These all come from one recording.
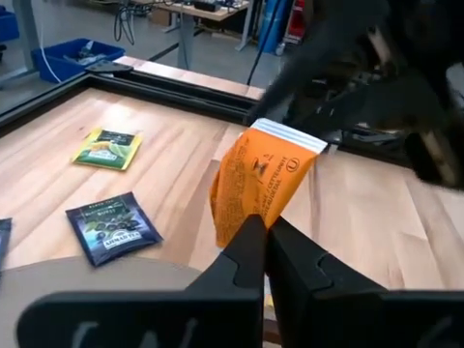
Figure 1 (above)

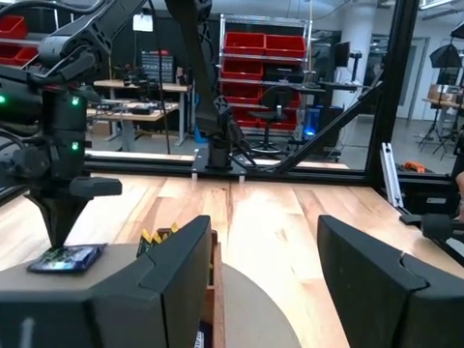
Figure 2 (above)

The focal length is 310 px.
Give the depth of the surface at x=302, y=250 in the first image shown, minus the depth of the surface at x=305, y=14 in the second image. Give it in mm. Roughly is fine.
-4022

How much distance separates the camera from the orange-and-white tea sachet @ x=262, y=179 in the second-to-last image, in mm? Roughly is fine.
103

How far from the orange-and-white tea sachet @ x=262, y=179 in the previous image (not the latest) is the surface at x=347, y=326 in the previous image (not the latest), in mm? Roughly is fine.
63

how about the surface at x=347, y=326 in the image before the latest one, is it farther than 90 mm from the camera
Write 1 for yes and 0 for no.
0

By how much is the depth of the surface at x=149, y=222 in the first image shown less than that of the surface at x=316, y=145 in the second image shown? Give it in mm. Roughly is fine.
396

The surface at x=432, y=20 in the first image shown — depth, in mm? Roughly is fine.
137

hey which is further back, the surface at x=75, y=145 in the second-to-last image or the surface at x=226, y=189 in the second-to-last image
surface at x=75, y=145 in the second-to-last image

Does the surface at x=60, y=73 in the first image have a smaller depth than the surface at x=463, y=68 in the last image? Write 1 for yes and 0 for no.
1

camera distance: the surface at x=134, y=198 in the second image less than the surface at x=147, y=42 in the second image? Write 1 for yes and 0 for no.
1

